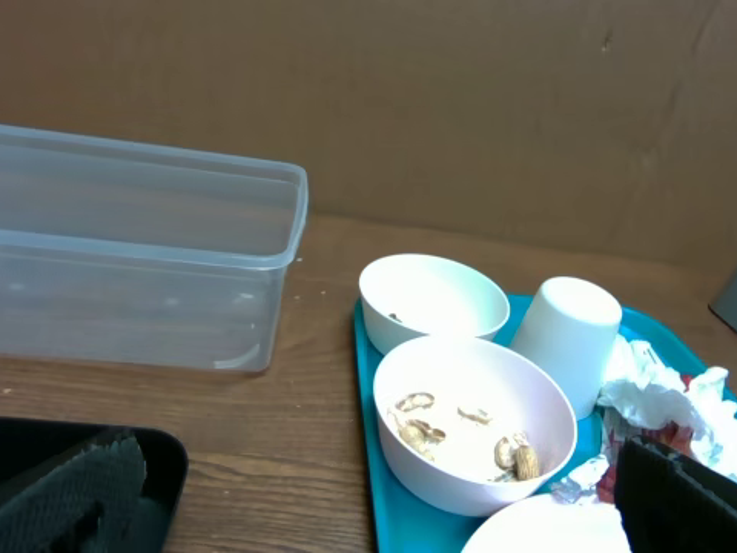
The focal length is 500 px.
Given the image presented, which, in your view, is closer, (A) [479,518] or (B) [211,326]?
(A) [479,518]

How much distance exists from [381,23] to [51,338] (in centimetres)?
41.8

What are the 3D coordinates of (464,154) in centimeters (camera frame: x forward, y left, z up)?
(58.3, -11.3, 14.3)

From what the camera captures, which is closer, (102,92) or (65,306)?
(65,306)

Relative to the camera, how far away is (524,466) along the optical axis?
288 millimetres

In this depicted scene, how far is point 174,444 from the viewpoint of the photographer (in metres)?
0.241

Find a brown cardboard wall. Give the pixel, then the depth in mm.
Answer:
(502,108), 558 mm

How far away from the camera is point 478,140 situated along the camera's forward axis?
0.575m

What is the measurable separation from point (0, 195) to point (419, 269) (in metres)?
0.375

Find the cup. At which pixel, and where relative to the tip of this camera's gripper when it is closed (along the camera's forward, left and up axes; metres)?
(568,338), offset (0.235, -0.133, -0.008)

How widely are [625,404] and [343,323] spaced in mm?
220

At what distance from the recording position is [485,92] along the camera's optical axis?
549 millimetres

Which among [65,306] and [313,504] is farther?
[65,306]

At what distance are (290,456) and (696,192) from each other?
59.5 cm

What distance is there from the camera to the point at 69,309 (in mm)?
315

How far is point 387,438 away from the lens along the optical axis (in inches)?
10.91

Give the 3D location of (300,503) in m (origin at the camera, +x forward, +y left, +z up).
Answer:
(0.270, 0.037, -0.123)

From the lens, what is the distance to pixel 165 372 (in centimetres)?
34.1

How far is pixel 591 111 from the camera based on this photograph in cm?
56.1
